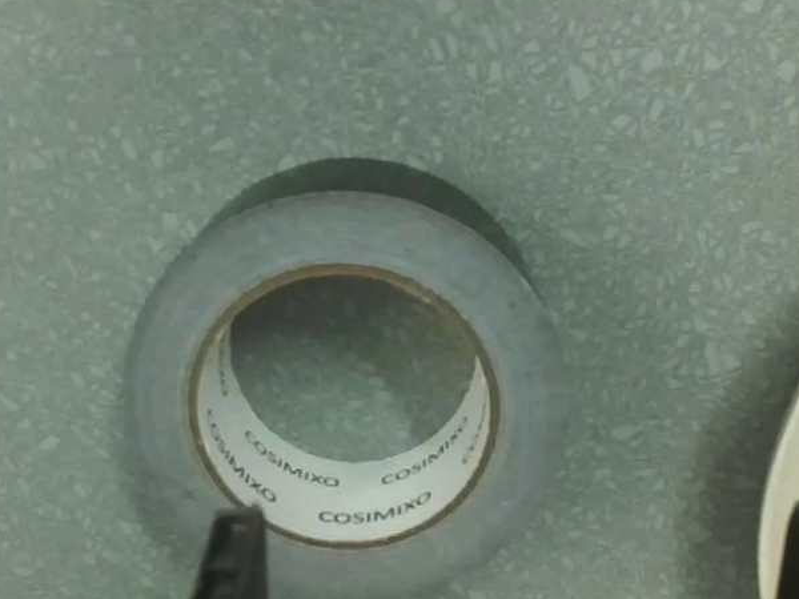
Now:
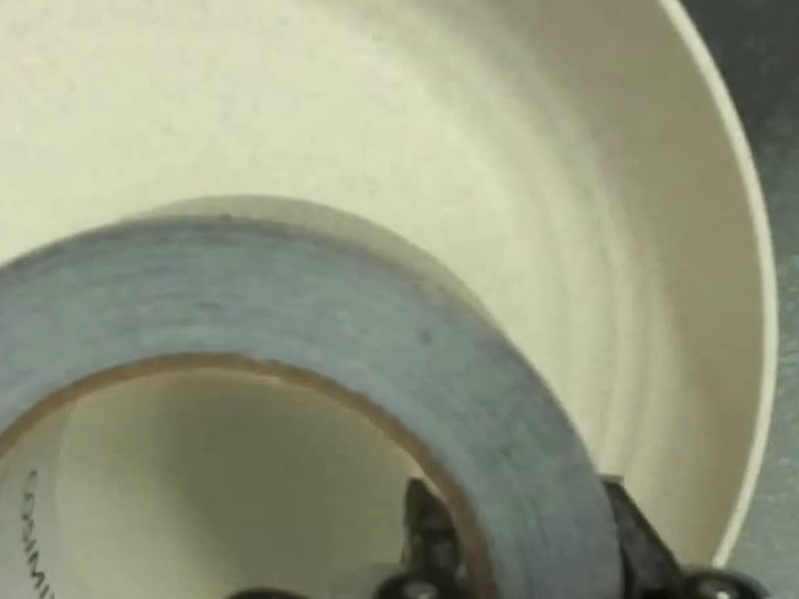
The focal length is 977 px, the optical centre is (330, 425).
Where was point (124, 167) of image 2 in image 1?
out of view
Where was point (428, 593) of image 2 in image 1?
on the gripper
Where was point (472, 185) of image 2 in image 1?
out of view
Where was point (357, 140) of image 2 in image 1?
out of view
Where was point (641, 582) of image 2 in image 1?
on the gripper
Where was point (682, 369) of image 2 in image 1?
out of view
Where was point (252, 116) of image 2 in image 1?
out of view
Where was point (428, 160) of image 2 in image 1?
out of view
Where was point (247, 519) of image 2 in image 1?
out of view
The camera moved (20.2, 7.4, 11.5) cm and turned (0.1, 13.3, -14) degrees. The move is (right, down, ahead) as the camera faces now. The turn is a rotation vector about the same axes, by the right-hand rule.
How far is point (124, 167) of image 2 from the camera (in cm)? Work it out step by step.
In image 1: out of view, so can't triangulate
Depth ≈ 20.5 cm
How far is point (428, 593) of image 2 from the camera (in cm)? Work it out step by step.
In image 1: it moves with the camera, so can't triangulate
Depth ≈ 12.7 cm
